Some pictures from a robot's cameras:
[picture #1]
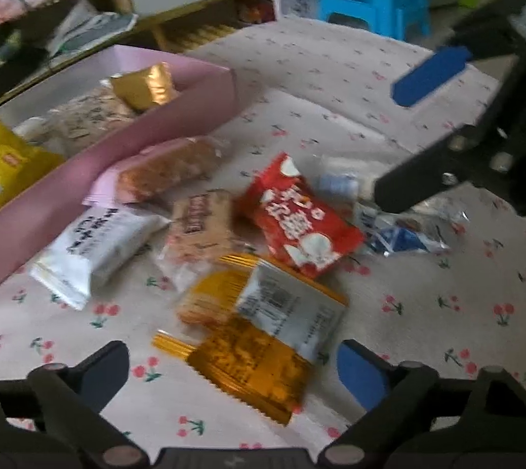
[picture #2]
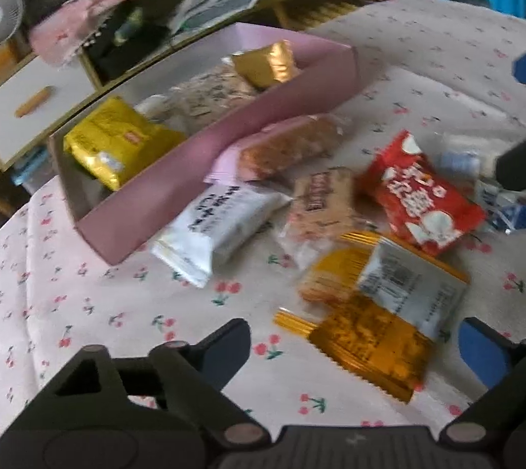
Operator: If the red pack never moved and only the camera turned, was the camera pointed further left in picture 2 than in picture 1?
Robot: yes
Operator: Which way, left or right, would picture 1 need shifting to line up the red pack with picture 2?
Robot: right
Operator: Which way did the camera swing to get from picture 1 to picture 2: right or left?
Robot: left
